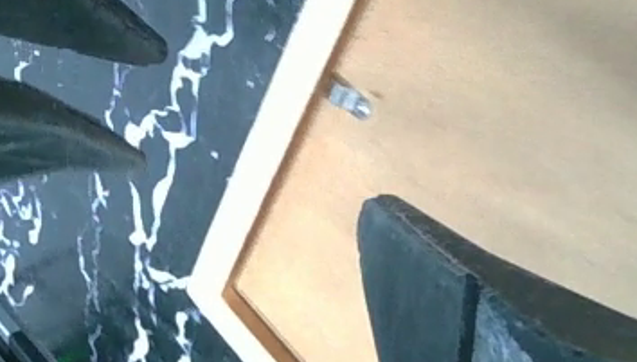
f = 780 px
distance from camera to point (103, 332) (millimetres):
417
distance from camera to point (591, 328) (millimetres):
88
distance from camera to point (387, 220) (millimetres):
135
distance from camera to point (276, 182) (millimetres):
282
